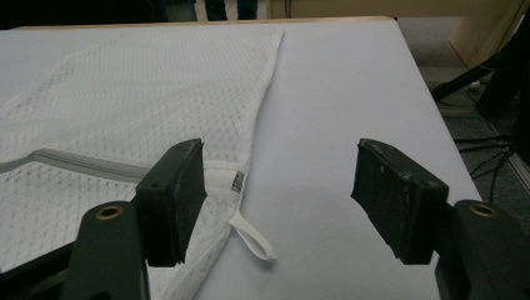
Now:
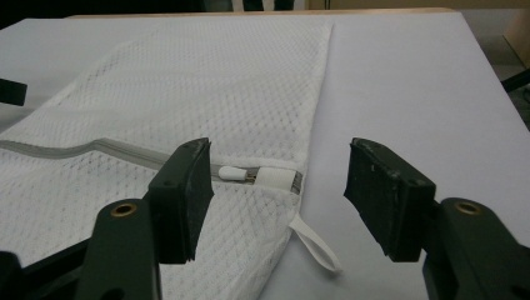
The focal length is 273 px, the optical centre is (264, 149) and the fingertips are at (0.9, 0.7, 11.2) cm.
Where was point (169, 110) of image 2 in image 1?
[116, 118]
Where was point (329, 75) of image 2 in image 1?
[276, 80]
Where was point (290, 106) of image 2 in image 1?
[234, 109]
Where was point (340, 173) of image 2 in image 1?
[280, 171]
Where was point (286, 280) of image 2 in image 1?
[225, 274]
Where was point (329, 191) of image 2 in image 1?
[269, 190]
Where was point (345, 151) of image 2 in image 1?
[287, 152]
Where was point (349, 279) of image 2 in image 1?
[283, 268]
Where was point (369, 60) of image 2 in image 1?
[314, 65]
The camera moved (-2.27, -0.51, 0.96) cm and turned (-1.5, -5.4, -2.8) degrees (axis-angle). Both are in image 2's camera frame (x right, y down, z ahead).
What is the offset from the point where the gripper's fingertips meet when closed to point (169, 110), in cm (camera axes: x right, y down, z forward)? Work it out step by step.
Match in image 1: (116, 118)
Lens distortion: small
Without the rotation = (116, 118) rotated by (1.5, 5.4, 2.8) degrees = (149, 106)
Parallax in x = 149 − 169 = -20 px
Pixels from centre = 149 − 264 = -115 px
Depth = (focal length × move right − pixels from centre × move ahead) / parallax = (273 × (-2.27) − (-115) × 0.96) / (-20) = (-619.71 − (-110.4)) / (-20) = -509.31 / (-20) = 25.5 cm
Right of the camera = (x − centre x) × depth / focal length = (169 − 264) × 25.5 / 273 = -8.9 cm
Down from the camera = (y − centre y) × depth / focal length = (110 − 149) × 25.5 / 273 = -3.6 cm
Offset = (right, down, depth) − fingertips = (-8.9, -3.6, 25.5) − (0.9, 0.7, 11.2) = (-9.8, -4.3, 14.3) cm
Would closing now pinch that exact spot? no
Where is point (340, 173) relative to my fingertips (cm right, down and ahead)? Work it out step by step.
Match in image 1: (280, 171)
Lens distortion: small
Without the rotation = (280, 171) rotated by (1.5, 5.4, 2.8) degrees = (305, 165)
Parallax in x = 305 − 340 = -35 px
Pixels from centre = 305 − 264 = 41 px
Depth = (focal length × move right − pixels from centre × move ahead) / parallax = (273 × (-2.27) − 41 × 0.96) / (-35) = (-619.71 − 39.36) / (-35) = -659.07 / (-35) = 18.8 cm
Right of the camera = (x − centre x) × depth / focal length = (340 − 264) × 18.8 / 273 = 5.2 cm
Down from the camera = (y − centre y) × depth / focal length = (173 − 149) × 18.8 / 273 = 1.7 cm
Offset = (right, down, depth) − fingertips = (5.2, 1.7, 18.8) − (0.9, 0.7, 11.2) = (4.3, 1.0, 7.6) cm
Would closing now pinch that exact spot? no
